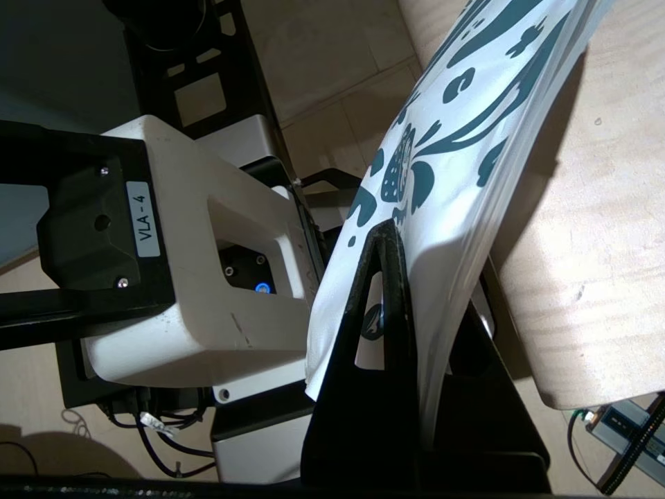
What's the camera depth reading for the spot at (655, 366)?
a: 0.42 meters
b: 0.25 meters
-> b
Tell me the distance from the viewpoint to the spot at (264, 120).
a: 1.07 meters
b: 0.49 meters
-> b
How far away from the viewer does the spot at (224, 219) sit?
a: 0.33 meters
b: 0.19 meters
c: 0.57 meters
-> a
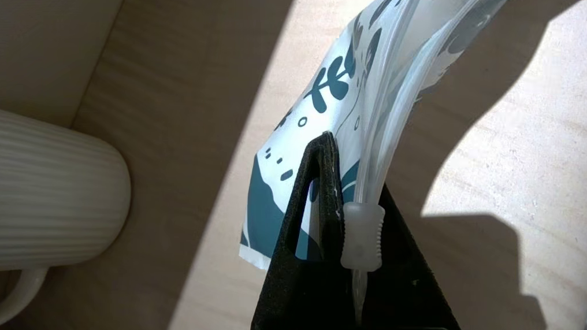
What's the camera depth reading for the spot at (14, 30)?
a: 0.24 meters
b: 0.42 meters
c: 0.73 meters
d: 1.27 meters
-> a
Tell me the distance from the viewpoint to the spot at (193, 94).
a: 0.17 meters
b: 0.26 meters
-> b
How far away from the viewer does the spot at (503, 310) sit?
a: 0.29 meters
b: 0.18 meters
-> b
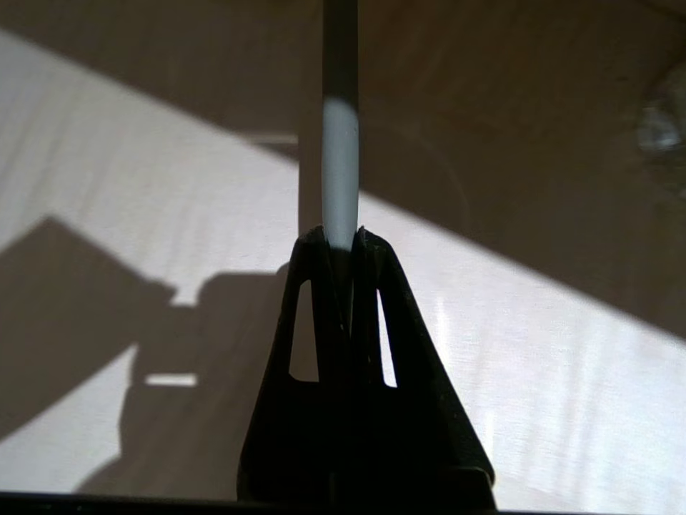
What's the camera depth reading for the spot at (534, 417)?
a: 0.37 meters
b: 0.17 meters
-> b
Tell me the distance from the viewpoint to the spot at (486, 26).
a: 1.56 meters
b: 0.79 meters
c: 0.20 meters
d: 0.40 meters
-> c
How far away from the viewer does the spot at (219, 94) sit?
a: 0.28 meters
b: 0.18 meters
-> b
